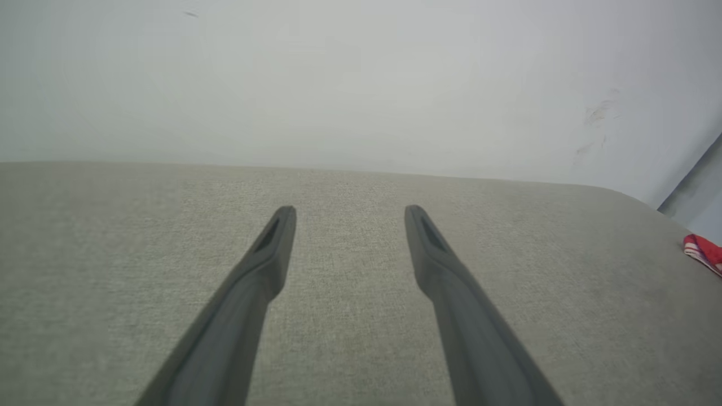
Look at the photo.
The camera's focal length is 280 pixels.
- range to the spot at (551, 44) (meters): 0.51
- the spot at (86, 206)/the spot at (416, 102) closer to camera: spot at (86, 206)
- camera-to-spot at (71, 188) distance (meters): 0.26
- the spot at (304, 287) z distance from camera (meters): 0.20
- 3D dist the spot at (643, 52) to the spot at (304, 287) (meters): 0.83
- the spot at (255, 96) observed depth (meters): 0.46
